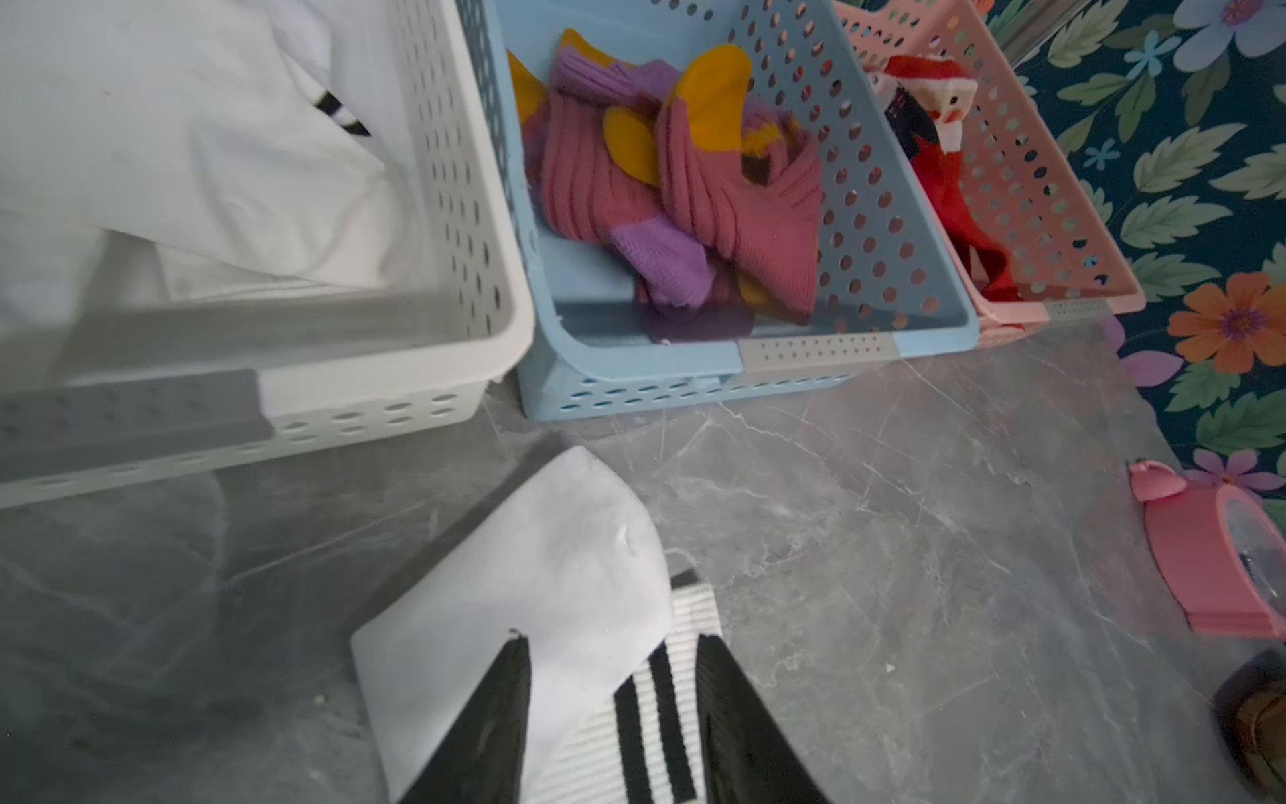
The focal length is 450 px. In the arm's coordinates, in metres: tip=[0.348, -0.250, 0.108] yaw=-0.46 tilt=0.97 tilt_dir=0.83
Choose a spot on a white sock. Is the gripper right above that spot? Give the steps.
White sock: pixel (542, 571)
Where the gripper would land: (532, 647)
Offset right in the picture ~ 0.000 m
Offset up in the picture ~ 0.025 m
Picture right, in the arm's axes = (cos(yaw), sin(yaw)) = (cos(-0.46), sin(-0.46)) = (0.896, -0.444)
Picture up, in the arm's axes = (-sin(yaw), cos(yaw)) = (0.444, 0.896)
Move = offset right * picture right + offset up * picture up = 0.000 * (0.896, -0.444) + 0.025 * (0.444, 0.896) = (0.011, 0.022) m
Target = tip + move = (0.348, -0.250) + (0.011, 0.022) = (0.359, -0.228) m
Distance to move = sqrt(0.011**2 + 0.022**2) = 0.025 m
Lined up (within 0.02 m)? 0.025 >= 0.02, so no
